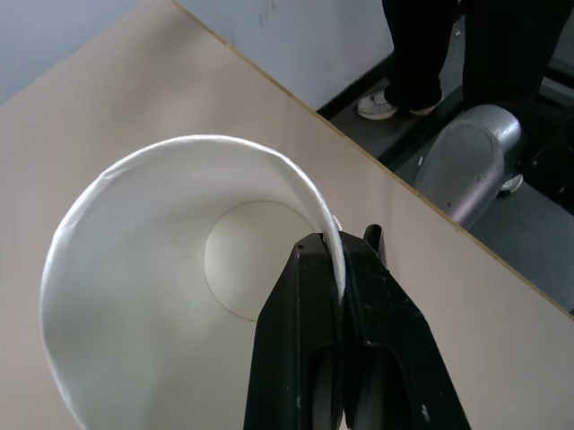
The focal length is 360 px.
From the lens, the spot at (556, 147) is about 30 centimetres away.
Comparing how far the spot at (213, 47) and the spot at (323, 210) are from the camera, the nearer is the spot at (323, 210).
The image puts the spot at (317, 291) at a depth of 6 centimetres.
The z-distance from the camera to the spot at (380, 111) is 116 centimetres.
The image puts the spot at (304, 17) at a depth of 88 centimetres.
The estimated distance from the spot at (556, 147) to the spot at (380, 111) is 91 centimetres.
Relative to the camera, the spot at (505, 149) sits at a depth of 33 centimetres.
